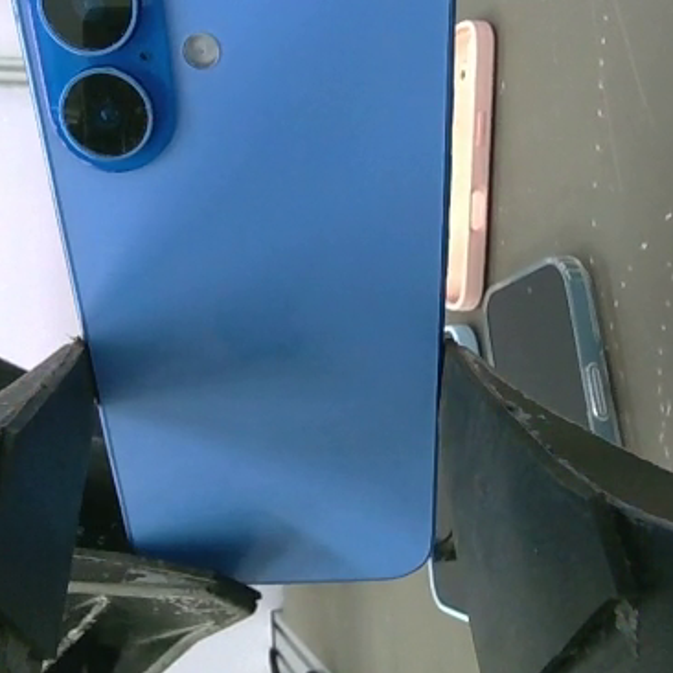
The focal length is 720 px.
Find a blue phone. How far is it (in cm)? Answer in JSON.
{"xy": [239, 61], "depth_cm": 11.1}
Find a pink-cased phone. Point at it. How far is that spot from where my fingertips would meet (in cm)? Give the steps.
Where the fingertips would meet: at (272, 357), depth ≈ 14.9 cm
Pink-cased phone: at (471, 34), depth ≈ 37.1 cm
Forward = object depth - fingertip depth = 37.1 - 14.9 = 22.2 cm
Right of the fingertips ≈ 9.7 cm
Down from the fingertips ≈ -13.7 cm
Distance = √(forward² + right² + down²) = √(22.2² + 9.7² + (-13.7)²) = 27.8 cm
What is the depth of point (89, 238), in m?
0.12
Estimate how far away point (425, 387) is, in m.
0.14
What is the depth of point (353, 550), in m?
0.15
